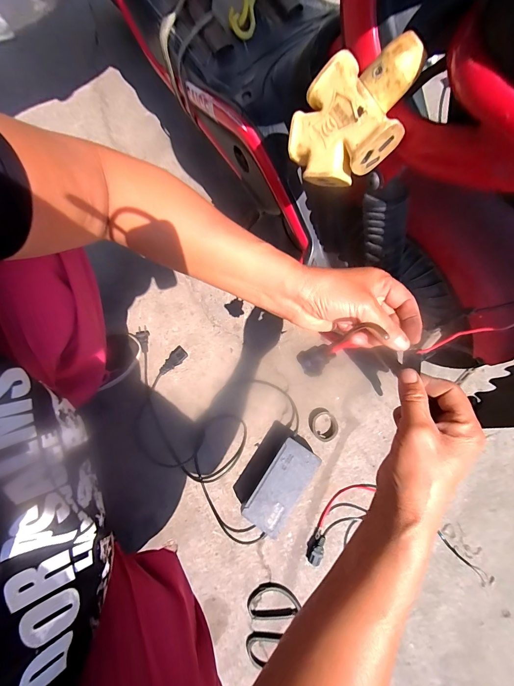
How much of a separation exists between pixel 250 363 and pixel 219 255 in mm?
401

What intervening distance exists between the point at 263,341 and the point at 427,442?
0.460 metres

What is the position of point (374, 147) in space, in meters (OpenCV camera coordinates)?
(0.098, -0.162, 0.245)

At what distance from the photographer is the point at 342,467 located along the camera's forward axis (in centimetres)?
62.3

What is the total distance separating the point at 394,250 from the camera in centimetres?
36.0

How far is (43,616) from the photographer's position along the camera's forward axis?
18.9cm

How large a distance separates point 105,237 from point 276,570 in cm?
64.3

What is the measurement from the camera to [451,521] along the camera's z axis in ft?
1.980

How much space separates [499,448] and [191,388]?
683 millimetres

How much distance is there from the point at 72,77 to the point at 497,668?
5.516 feet

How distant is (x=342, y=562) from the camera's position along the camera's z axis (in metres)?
0.262

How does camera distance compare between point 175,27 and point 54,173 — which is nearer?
point 54,173

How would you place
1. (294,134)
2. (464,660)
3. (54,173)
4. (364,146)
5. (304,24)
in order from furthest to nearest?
(464,660)
(304,24)
(294,134)
(364,146)
(54,173)

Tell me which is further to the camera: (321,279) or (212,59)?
(212,59)

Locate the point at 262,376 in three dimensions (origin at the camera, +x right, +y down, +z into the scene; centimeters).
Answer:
(1.1, 7.3, 65.6)

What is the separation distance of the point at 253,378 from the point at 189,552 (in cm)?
35.7

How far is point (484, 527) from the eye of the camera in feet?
1.982

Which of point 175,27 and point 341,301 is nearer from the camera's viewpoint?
point 341,301

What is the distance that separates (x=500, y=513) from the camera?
613 millimetres

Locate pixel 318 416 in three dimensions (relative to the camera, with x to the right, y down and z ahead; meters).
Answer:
(0.133, 0.158, 0.640)

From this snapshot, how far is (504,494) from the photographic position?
0.623m

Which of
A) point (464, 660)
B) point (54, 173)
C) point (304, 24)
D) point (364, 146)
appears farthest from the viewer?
point (464, 660)

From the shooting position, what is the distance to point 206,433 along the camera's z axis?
2.052 ft
